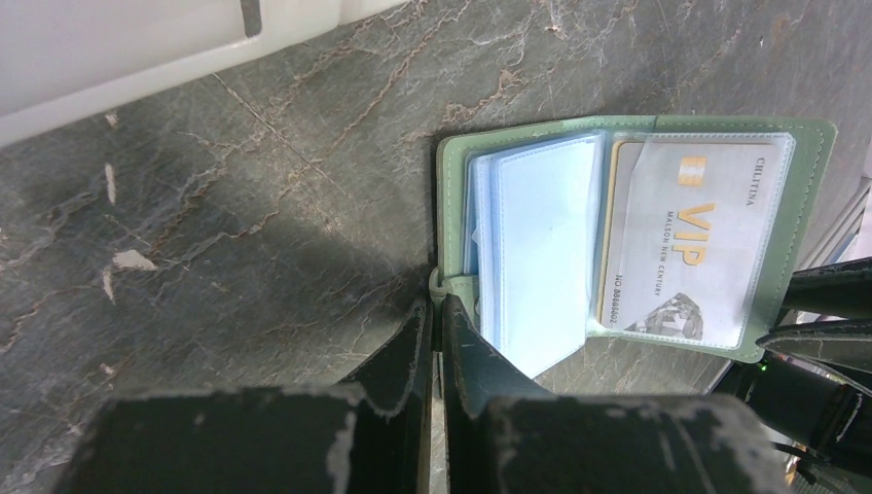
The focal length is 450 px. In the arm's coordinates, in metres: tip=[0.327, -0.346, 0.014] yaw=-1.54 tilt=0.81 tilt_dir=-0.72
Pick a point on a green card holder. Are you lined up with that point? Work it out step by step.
Green card holder: at (812, 131)
Going straight down, the gripper lands at: (428, 298)
Gap right in the picture ≈ 0.111 m
Gap up in the picture ≈ 0.055 m
Picture right, in the arm's axes = (cos(yaw), sin(yaw)) = (cos(-1.54), sin(-1.54)) = (0.031, -1.000)
Picture up, in the arm's axes = (-sin(yaw), cos(yaw)) = (1.000, 0.031)
Move = gap right × picture right + gap up × picture up = 0.111 × (0.031, -1.000) + 0.055 × (1.000, 0.031) = (0.058, -0.109) m
Target = tip + move = (0.327, -0.346) + (0.058, -0.109) = (0.385, -0.455) m
Length of the move = √(0.058² + (-0.109)²) = 0.123 m
Lined up (within 0.02 m)? 0.123 ≥ 0.02, so no
